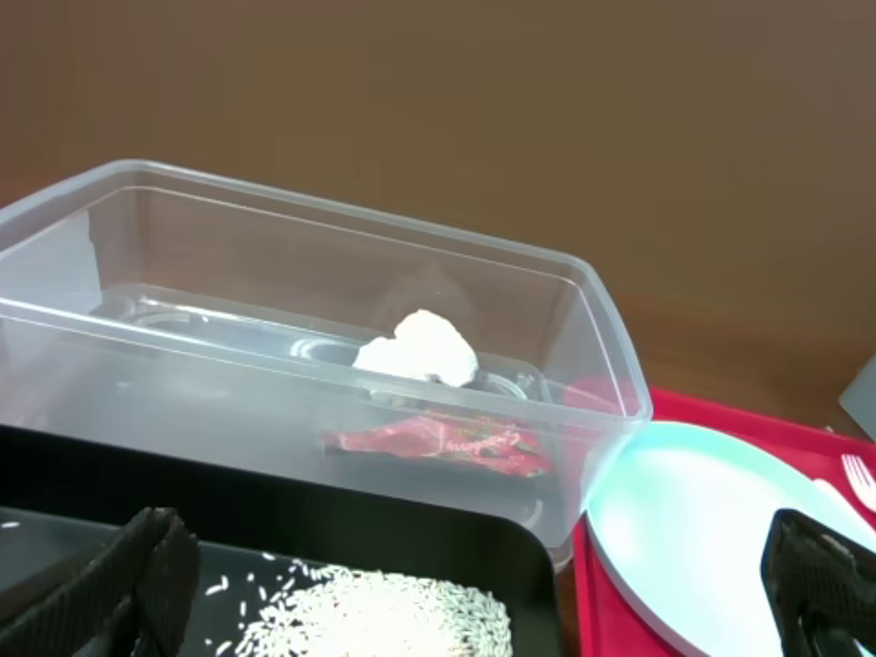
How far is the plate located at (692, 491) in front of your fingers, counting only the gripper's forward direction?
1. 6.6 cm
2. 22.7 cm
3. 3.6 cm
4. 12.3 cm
2
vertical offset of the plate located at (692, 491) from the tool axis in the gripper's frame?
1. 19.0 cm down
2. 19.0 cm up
1
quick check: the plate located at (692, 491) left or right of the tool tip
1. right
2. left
1
